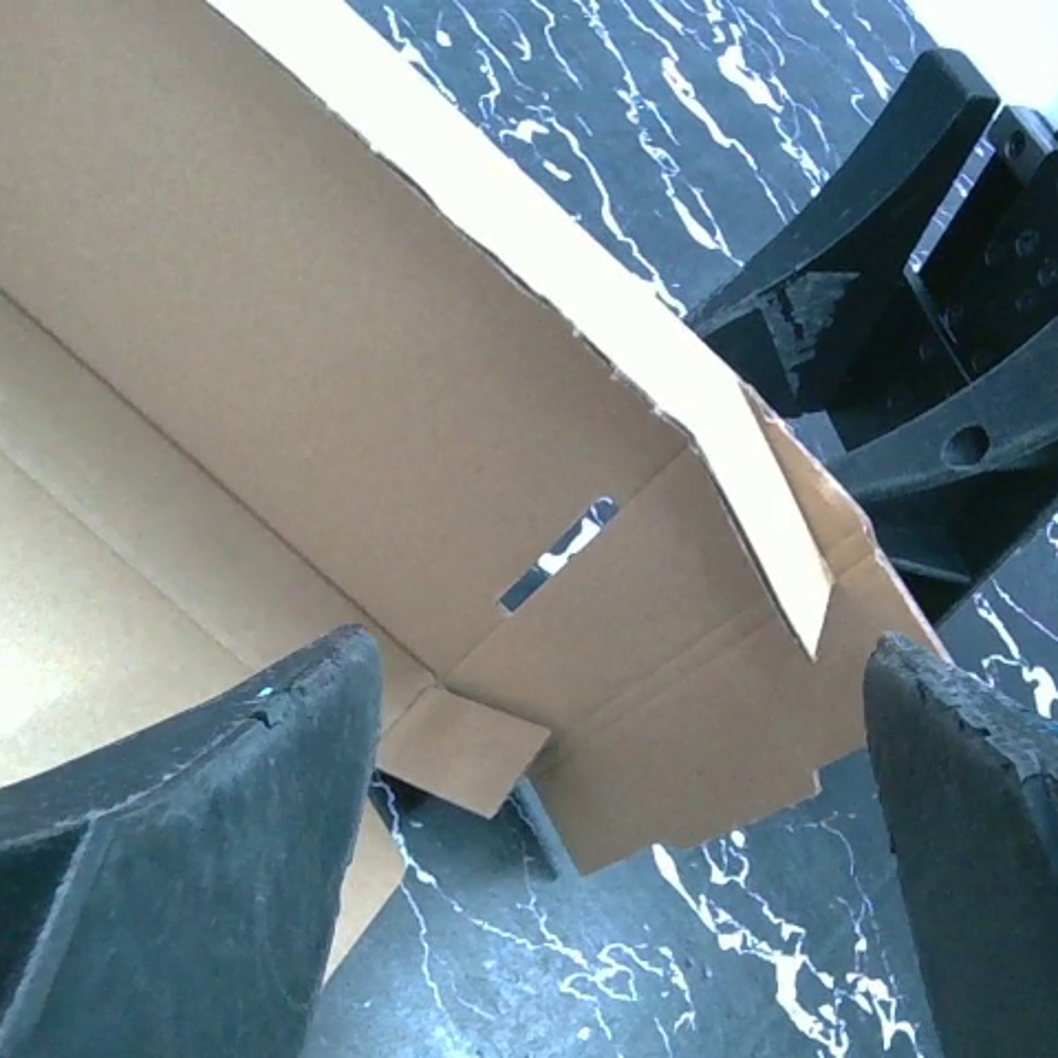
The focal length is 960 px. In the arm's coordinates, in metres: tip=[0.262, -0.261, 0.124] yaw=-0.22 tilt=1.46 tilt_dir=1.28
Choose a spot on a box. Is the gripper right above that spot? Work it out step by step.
Box: at (199, 380)
Spot straight below the gripper: (384, 817)
Gap right in the image ≈ -0.068 m
Gap up in the image ≈ 0.083 m
Image right, in the arm's axes = (cos(yaw), sin(yaw)) = (cos(-0.22), sin(-0.22)) = (0.976, -0.218)
Image up, in the arm's axes = (-sin(yaw), cos(yaw)) = (0.218, 0.976)
Move = gap right · image right + gap up · image up = -0.068 · (0.976, -0.218) + 0.083 · (0.218, 0.976) = (-0.048, 0.096) m
Goal = tip + move = (0.262, -0.261) + (-0.048, 0.096) = (0.214, -0.165) m
Length of the move = √((-0.048)² + 0.096²) = 0.107 m
Lined up (within 0.02 m)? 0.107 ≥ 0.02, so no
